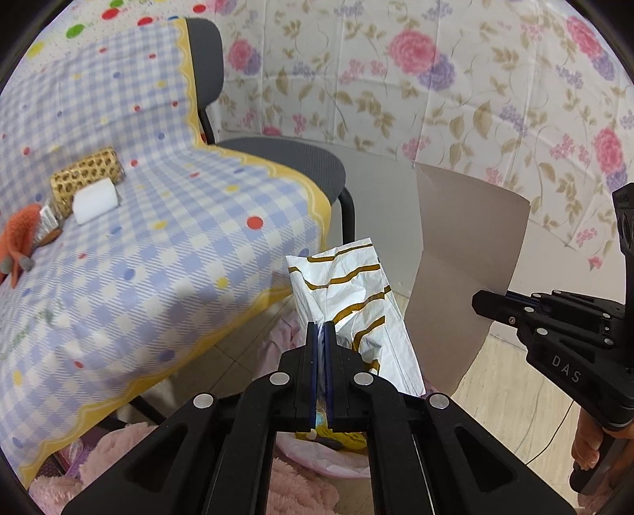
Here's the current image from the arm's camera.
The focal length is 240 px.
> Which of these is closer to the viewer: pixel (409, 174) or the blue checked cloth at (167, 222)?
the blue checked cloth at (167, 222)
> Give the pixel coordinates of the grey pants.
The camera can't see the grey pants from here.
> Can the camera see the chair right now? Write 1 for yes and 0 for no.
1
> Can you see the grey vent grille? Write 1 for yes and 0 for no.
0
